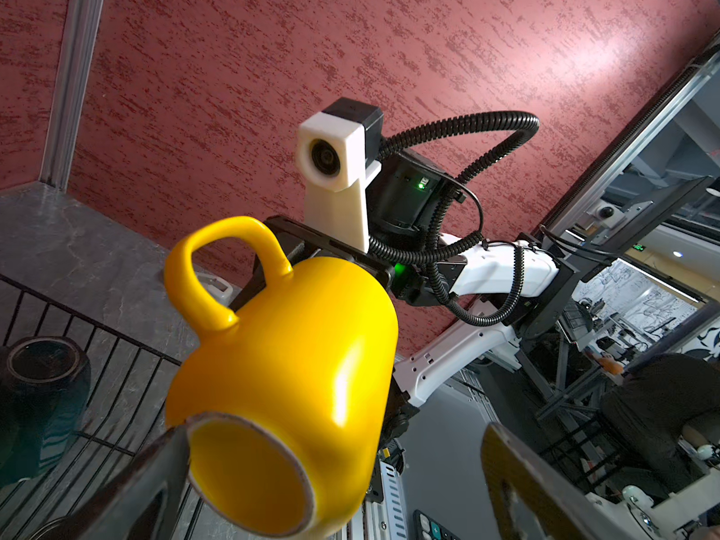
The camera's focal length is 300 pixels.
Relative to the camera, point (505, 221) sits at a depth of 0.764m.
From the lens, the dark teal mug at (32, 402) is about 0.225m away.
Point (103, 130) has a depth from the camera of 0.590m.
Of point (146, 484) and point (19, 415), the one with the larger depth is point (19, 415).
